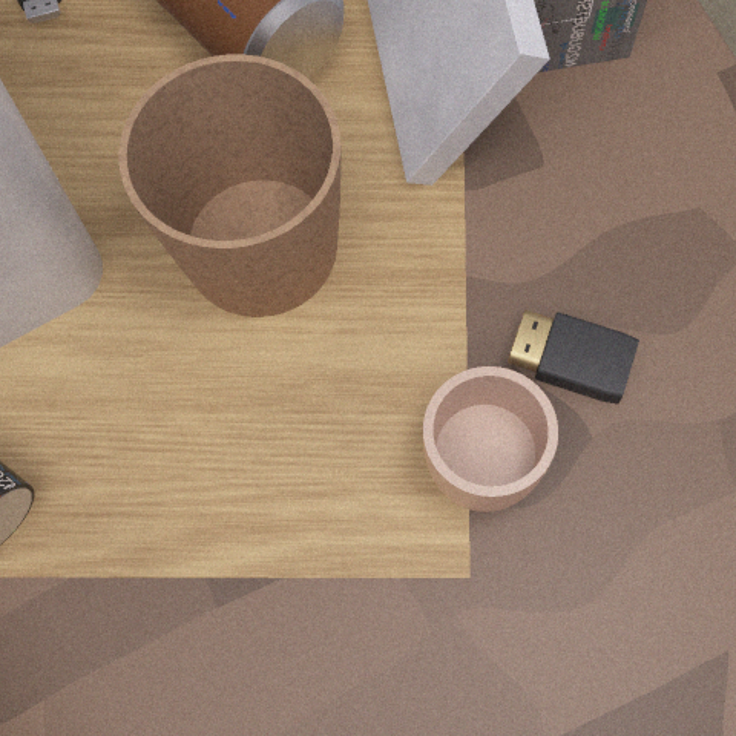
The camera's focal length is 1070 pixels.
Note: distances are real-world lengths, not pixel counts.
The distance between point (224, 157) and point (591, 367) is 6.4 in.
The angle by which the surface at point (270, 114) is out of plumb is 5°.
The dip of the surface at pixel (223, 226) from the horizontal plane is 0°.
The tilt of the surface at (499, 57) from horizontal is 61°.
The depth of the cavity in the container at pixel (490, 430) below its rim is 1.2 in.
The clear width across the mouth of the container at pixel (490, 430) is 1.5 in.
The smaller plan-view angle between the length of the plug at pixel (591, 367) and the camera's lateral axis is 20°.
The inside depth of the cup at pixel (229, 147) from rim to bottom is 2.8 in.
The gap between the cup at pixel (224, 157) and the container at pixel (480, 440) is 2.6 in.
